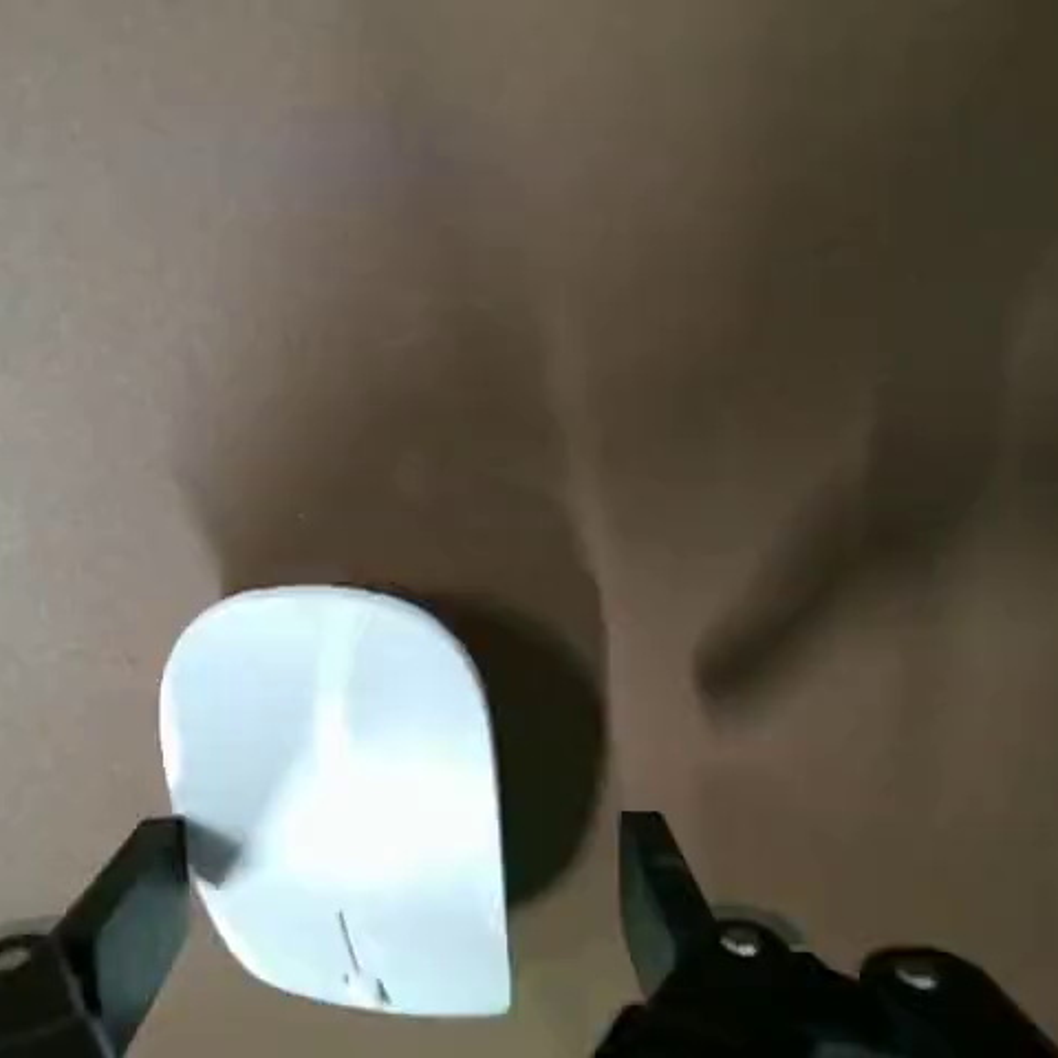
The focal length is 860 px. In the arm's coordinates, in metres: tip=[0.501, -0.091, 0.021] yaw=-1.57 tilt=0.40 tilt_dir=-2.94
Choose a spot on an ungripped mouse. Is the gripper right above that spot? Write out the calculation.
Ungripped mouse: at (336, 759)
Going straight down, the gripper lands at: (410, 831)
Gap right in the image ≈ -0.012 m
Gap up in the image ≈ 0.023 m
Image right, in the arm's axes = (cos(yaw), sin(yaw)) = (cos(-1.57), sin(-1.57)) = (0.001, -1.000)
Image up, in the arm's axes = (-sin(yaw), cos(yaw)) = (1.000, 0.001)
Move = gap right × image right + gap up × image up = -0.012 × (0.001, -1.000) + 0.023 × (1.000, 0.001) = (0.023, 0.012) m
Goal = tip + move = (0.501, -0.091) + (0.023, 0.012) = (0.524, -0.079) m
Distance to move = √(0.023² + 0.012²) = 0.026 m
Lined up (within 0.02 m)? 0.026 ≥ 0.02, so no
